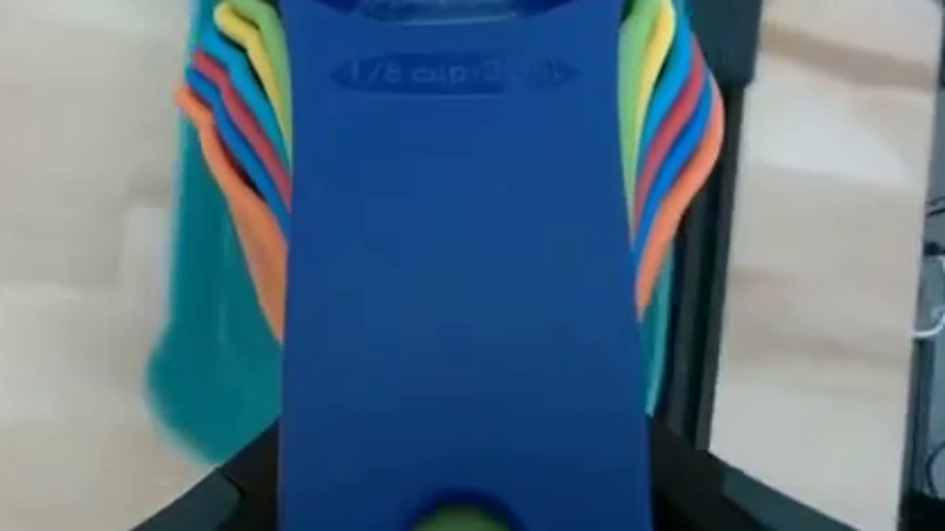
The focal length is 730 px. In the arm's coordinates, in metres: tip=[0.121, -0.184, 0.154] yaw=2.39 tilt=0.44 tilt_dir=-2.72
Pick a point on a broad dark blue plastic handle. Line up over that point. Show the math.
Broad dark blue plastic handle: pixel (466, 389)
Spot straight below the gripper: (315, 353)
Error right in the image ≈ -0.010 m (measured parallel to the ground, though from here the point appears right of the landing spot)
Error up in the image ≈ 0.007 m (measured parallel to the ground, though from here the point appears below the landing spot)
Image right, in the arm's axes = (cos(yaw), sin(yaw)) = (cos(2.39), sin(2.39)) = (-0.731, 0.683)
Image up, in the arm's axes = (-sin(yaw), cos(yaw)) = (-0.683, -0.731)
Move = error right * image right + error up * image up = -0.010 * (-0.731, 0.683) + 0.007 * (-0.683, -0.731) = (0.003, -0.012) m
New position = tip + move = (0.121, -0.184) + (0.003, -0.012) = (0.124, -0.196) m
Distance to move = sqrt(0.003^2 + (-0.012)^2) = 0.012 m
Already lined up (within 0.02 m)? 0.012 < 0.02, so yes
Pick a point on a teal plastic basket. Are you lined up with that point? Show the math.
Teal plastic basket: pixel (215, 358)
Spot straight below the gripper: (315, 353)
Error right in the image ≈ -0.036 m
Error up in the image ≈ -0.001 m
Image right, in the arm's axes = (cos(yaw), sin(yaw)) = (cos(2.39), sin(2.39)) = (-0.731, 0.683)
Image up, in the arm's axes = (-sin(yaw), cos(yaw)) = (-0.683, -0.731)
Move = error right * image right + error up * image up = -0.036 * (-0.731, 0.683) + (-0.001) * (-0.683, -0.731) = (0.027, -0.024) m
New position = tip + move = (0.121, -0.184) + (0.027, -0.024) = (0.148, -0.208) m
Distance to move = sqrt(0.027^2 + (-0.024)^2) = 0.036 m
Lined up (within 0.02 m)? 0.036 >= 0.02, so no
